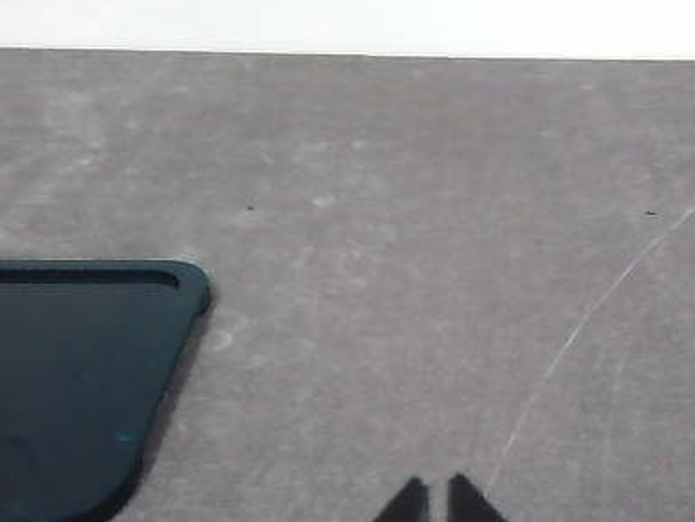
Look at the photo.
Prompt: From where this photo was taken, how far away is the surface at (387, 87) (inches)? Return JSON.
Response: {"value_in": 24.7}

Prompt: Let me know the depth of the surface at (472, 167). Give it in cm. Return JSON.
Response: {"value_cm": 50.2}

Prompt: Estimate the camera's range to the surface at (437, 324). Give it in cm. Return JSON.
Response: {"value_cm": 35.9}

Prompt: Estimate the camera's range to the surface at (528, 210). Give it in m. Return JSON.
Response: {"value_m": 0.450}

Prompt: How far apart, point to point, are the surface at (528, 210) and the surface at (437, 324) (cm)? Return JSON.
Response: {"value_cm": 12.4}

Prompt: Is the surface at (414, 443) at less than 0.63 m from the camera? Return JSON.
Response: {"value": true}

